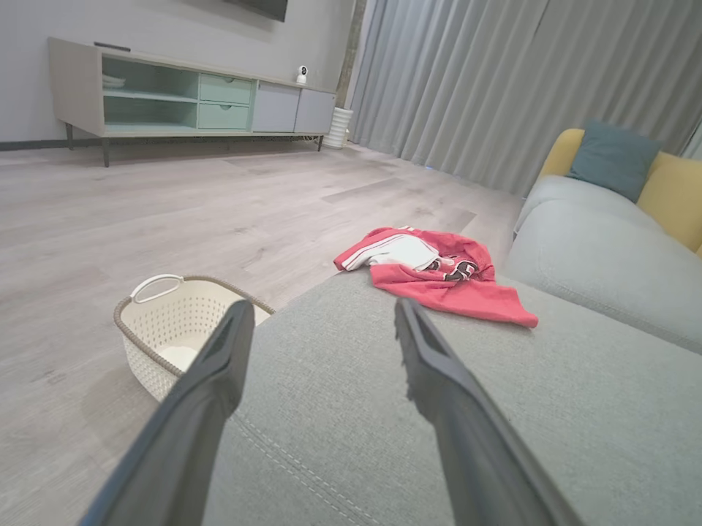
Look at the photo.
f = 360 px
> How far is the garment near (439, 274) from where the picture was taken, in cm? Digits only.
46.0
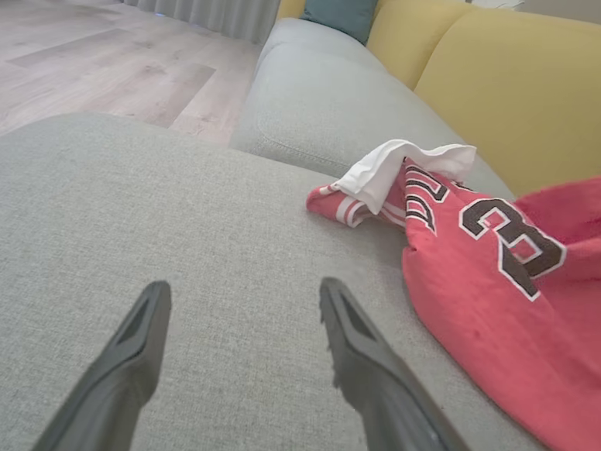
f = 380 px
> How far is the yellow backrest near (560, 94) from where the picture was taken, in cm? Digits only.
86.1
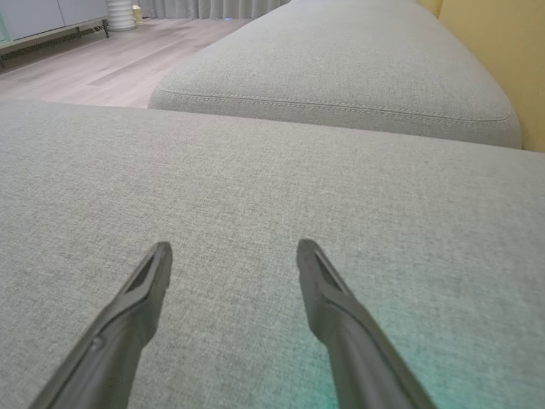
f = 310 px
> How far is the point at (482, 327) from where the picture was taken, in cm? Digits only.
11.5
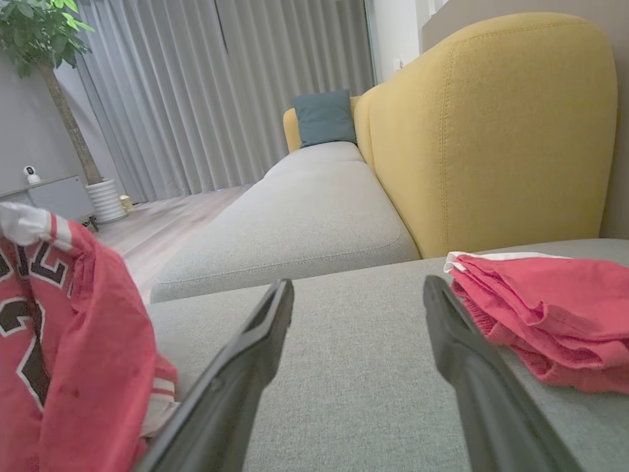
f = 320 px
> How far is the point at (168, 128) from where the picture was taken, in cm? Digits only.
376.6
